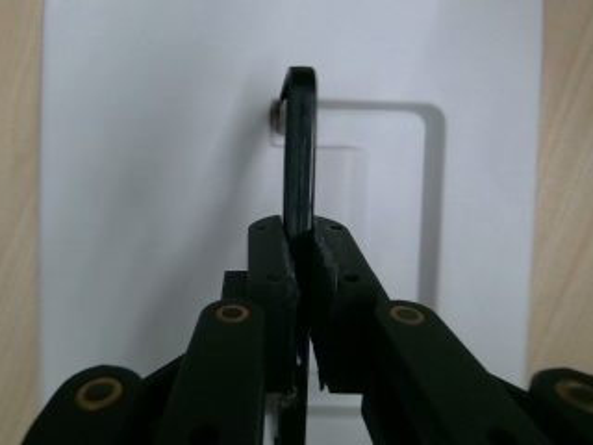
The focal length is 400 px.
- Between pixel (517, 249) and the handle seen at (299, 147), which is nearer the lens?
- The closer one is the handle seen at (299, 147).
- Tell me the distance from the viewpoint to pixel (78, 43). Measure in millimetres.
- It's 157 millimetres away.
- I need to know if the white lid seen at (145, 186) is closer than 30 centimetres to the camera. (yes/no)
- yes
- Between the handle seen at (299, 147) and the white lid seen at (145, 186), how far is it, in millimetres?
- Around 92 millimetres, point to point.
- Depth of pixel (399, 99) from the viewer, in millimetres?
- Somewhere near 167 millimetres.
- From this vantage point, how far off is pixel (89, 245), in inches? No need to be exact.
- It's 6 inches away.
